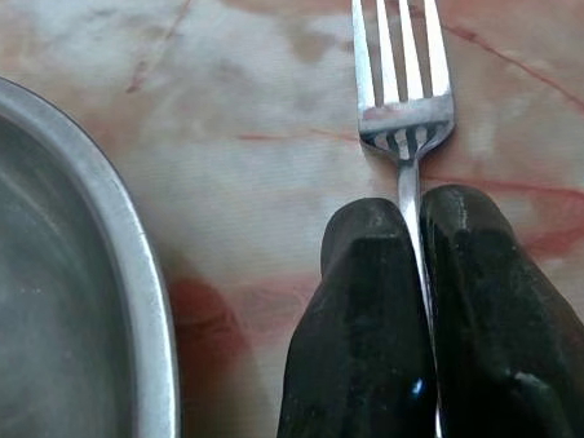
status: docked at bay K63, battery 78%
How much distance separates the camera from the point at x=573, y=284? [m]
0.098
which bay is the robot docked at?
It's docked at bay K63.
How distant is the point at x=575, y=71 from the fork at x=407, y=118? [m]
0.045
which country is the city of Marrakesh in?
Morocco
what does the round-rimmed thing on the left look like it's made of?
It looks like it's made of grey metal.
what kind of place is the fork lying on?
a flat surface, like a tabletop
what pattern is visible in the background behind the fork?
marble-like with reddish streaks
